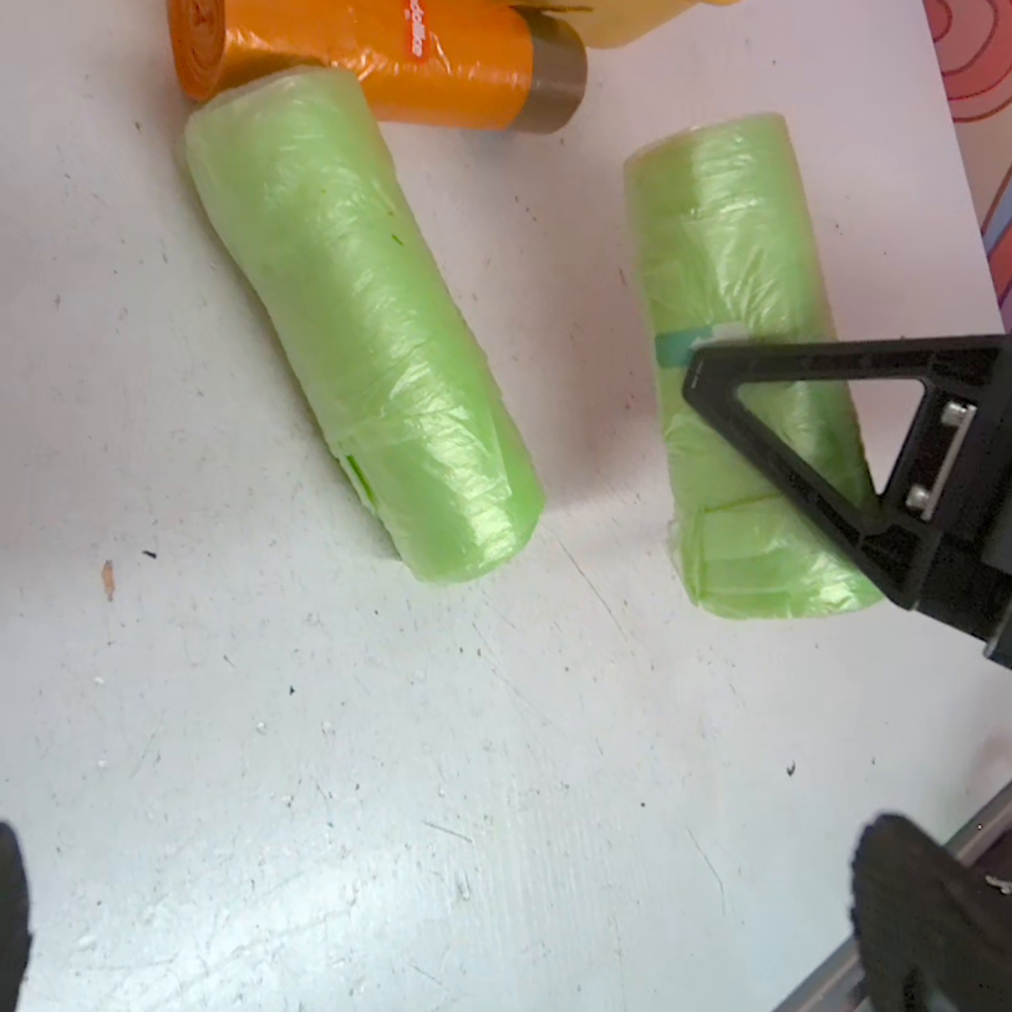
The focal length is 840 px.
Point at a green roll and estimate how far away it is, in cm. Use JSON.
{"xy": [290, 161], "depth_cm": 22.3}
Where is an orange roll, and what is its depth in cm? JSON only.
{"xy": [456, 57], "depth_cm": 27.9}
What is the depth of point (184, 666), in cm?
22.9
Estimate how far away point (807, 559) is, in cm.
23.8
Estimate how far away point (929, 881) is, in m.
0.081
